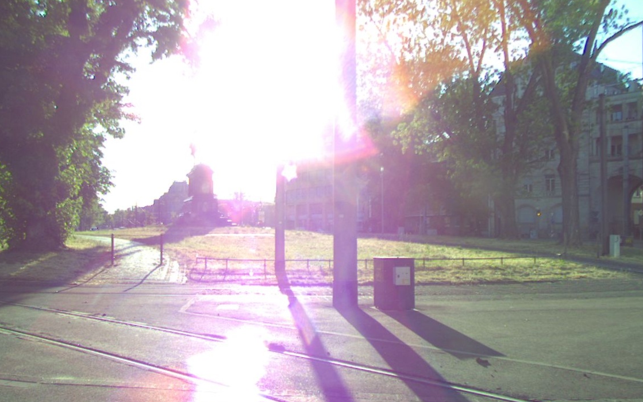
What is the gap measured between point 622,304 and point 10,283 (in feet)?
46.7

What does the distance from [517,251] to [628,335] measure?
21.7 metres

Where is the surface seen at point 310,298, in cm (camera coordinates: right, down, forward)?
(-26, 205, 1240)

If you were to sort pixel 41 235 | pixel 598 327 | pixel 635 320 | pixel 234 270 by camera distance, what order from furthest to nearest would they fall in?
pixel 41 235 → pixel 234 270 → pixel 635 320 → pixel 598 327

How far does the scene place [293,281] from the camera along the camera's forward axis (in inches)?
599

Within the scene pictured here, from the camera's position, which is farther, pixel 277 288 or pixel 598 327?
pixel 277 288

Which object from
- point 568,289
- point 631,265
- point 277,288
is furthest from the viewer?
point 631,265

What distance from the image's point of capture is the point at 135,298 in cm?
1189

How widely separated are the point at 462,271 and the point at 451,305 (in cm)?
747

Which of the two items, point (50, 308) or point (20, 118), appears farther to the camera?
point (20, 118)

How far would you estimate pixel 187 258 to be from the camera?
20.4 m

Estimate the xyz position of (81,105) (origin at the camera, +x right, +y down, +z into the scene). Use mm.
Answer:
(-7551, -2937, 17338)

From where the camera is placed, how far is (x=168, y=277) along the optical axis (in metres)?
15.7

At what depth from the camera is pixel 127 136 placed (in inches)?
776

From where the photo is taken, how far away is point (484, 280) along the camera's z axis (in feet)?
53.5

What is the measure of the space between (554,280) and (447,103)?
65.2 feet

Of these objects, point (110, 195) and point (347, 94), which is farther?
point (110, 195)

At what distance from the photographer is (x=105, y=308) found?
991cm

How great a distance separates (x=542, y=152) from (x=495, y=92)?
6.06m

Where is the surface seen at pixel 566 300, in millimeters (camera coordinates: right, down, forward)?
(4906, 1978, 12354)

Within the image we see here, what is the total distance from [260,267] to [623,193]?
78106 mm

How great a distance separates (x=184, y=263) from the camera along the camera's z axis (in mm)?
19098

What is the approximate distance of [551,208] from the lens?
80.9m
